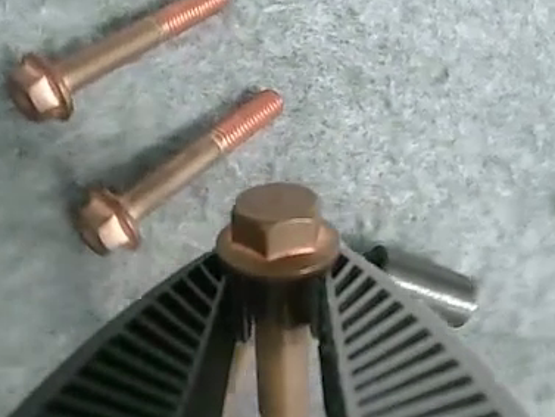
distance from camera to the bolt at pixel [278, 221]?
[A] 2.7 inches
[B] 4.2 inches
[B] 4.2 inches
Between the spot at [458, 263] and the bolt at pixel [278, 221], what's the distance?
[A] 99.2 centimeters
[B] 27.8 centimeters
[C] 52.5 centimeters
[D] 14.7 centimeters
[D] 14.7 centimeters
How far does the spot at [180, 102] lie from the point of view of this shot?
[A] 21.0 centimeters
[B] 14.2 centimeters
[A] 21.0 centimeters
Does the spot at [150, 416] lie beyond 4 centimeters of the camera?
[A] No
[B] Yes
[B] Yes
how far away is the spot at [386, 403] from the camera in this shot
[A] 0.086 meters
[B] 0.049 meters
[A] 0.086 meters
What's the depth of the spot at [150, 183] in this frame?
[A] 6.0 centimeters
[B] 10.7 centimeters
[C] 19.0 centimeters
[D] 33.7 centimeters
[C] 19.0 centimeters
